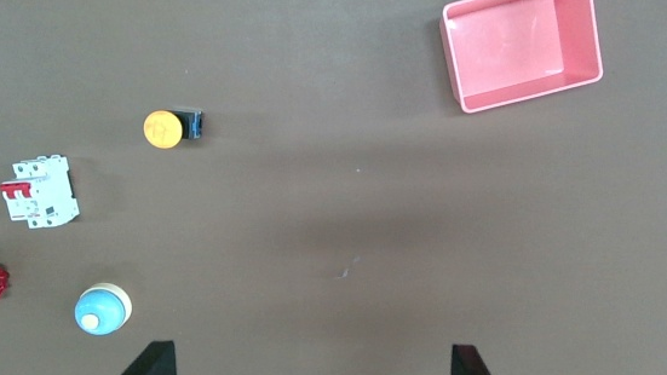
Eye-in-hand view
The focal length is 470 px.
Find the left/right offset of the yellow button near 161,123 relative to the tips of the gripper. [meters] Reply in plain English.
The lateral offset of the yellow button near 161,123 from the gripper fingertips is 0.177 m left.
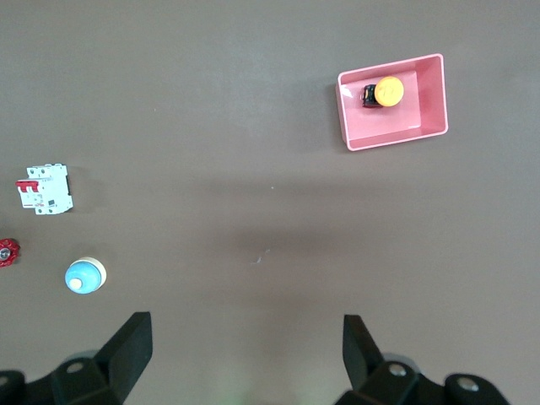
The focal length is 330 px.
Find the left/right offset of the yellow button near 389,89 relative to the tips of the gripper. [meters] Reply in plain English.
The lateral offset of the yellow button near 389,89 from the gripper fingertips is 0.172 m right.
